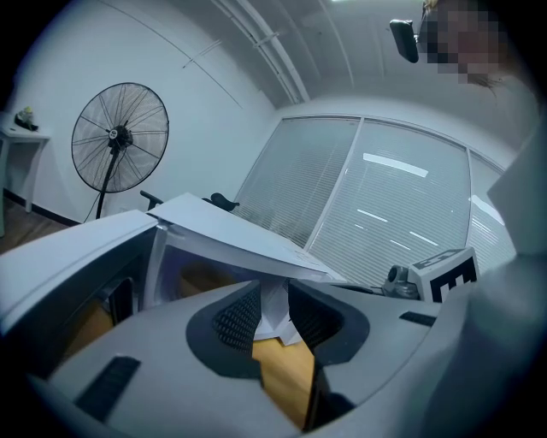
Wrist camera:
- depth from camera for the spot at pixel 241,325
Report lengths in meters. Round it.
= 0.08
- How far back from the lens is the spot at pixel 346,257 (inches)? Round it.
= 31
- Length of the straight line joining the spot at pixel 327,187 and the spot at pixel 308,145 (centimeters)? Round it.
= 57
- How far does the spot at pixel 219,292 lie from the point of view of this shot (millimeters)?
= 81
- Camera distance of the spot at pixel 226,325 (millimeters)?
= 63
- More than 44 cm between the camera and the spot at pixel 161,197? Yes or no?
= yes
